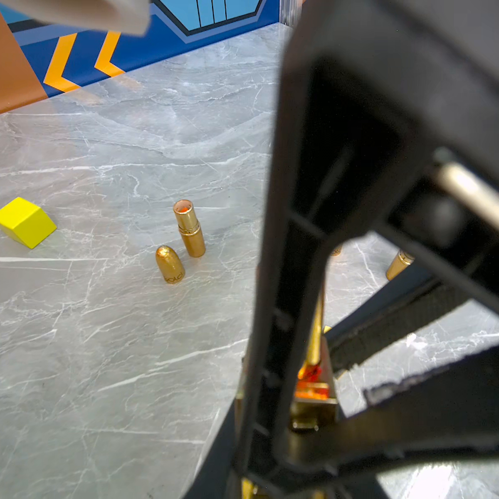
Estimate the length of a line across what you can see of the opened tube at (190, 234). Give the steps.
Physical size ≈ 5.8 cm
Opposite edges: (181, 199), (197, 257)
Size in pixels = √((197 − 181)² + (257 − 199)²) = 60 px
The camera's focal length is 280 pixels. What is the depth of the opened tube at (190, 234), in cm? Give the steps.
Depth = focal length × physical size ÷ size in pixels = 280 × 5.8 ÷ 60 = 27.1 cm
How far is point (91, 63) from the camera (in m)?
0.48
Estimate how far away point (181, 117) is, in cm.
42.2
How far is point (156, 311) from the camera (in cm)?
24.5
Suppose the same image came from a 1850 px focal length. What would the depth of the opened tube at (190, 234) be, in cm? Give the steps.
Depth = focal length × physical size ÷ size in pixels = 1850 × 5.8 ÷ 60 = 178.8 cm
